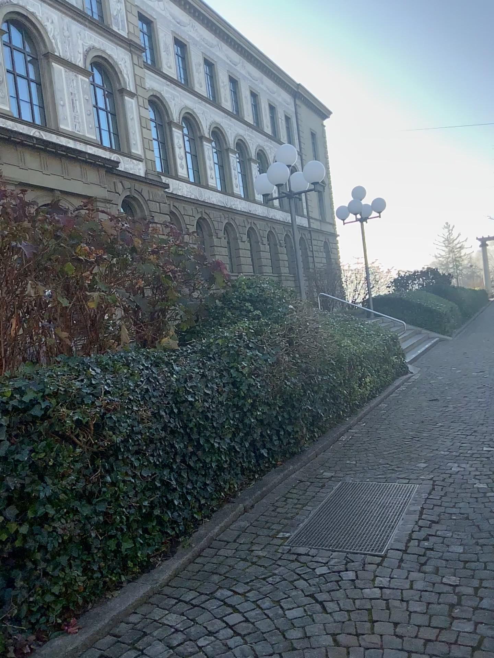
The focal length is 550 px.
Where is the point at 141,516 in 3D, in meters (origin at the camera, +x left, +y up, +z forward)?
(0.66, -1.23, 3.44)

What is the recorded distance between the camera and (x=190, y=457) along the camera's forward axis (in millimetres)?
4098

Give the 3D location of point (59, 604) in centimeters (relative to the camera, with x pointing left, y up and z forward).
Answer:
(94, -143, 276)

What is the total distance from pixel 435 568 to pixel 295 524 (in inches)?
42.2

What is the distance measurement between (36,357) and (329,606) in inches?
108

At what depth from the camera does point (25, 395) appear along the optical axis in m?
3.02

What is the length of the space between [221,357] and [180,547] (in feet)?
5.75

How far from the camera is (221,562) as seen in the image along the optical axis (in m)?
3.39

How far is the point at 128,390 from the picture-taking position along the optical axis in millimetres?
3635

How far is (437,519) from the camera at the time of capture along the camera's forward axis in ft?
12.2

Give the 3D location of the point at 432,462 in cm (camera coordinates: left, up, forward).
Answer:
(-168, -127, 491)

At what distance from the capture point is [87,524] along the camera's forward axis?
9.74ft

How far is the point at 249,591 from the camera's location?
3.02 meters

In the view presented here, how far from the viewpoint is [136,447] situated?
3.52 meters

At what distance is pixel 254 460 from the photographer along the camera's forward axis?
4.99 metres

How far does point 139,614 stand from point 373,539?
5.01ft
